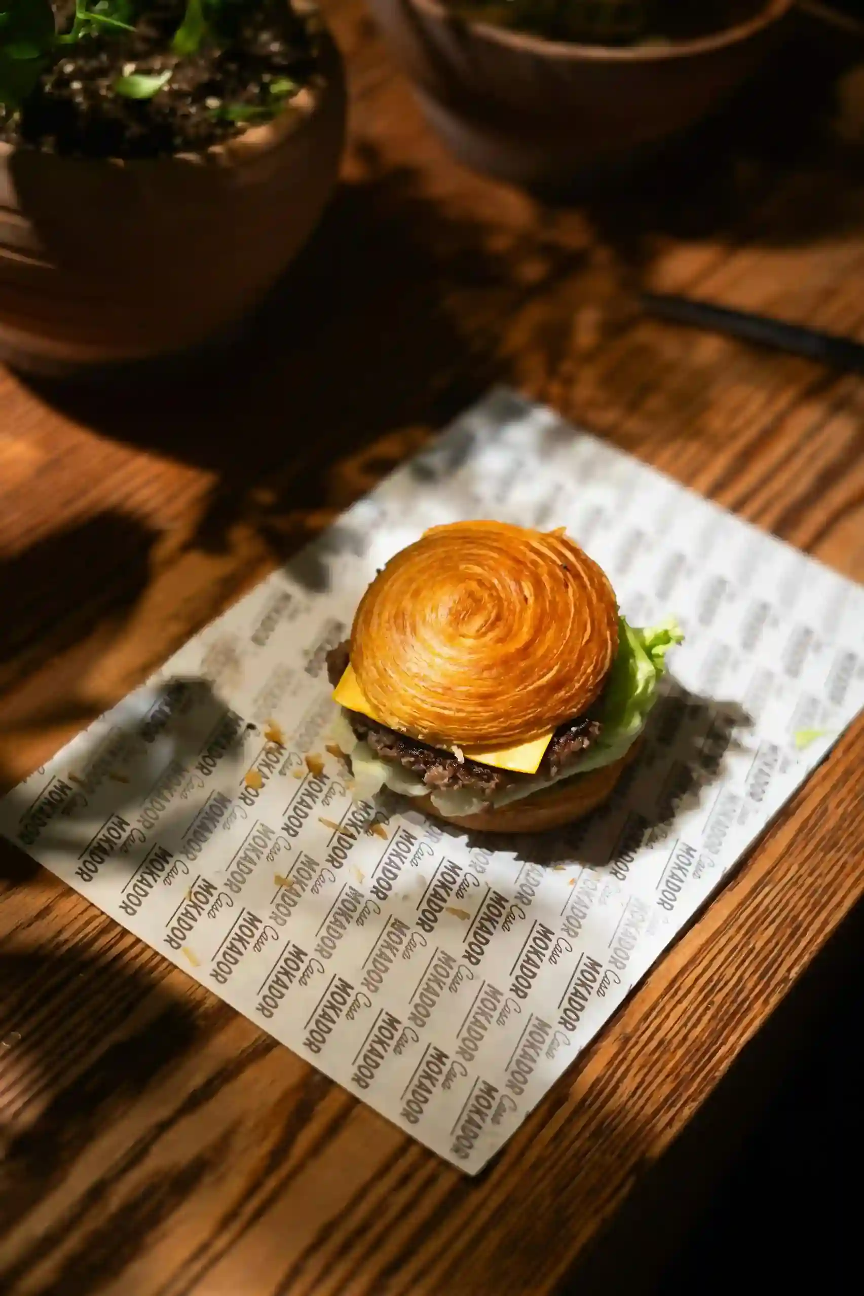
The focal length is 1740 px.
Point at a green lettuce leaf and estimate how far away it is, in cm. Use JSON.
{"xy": [630, 691], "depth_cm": 62.1}
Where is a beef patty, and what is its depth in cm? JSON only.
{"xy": [448, 762], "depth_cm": 59.9}
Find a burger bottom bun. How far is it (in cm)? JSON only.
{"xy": [541, 803], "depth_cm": 60.6}
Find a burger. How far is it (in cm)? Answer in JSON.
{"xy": [494, 679], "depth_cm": 59.2}
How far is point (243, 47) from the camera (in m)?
0.68
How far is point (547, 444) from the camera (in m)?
0.73
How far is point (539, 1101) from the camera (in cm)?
56.9
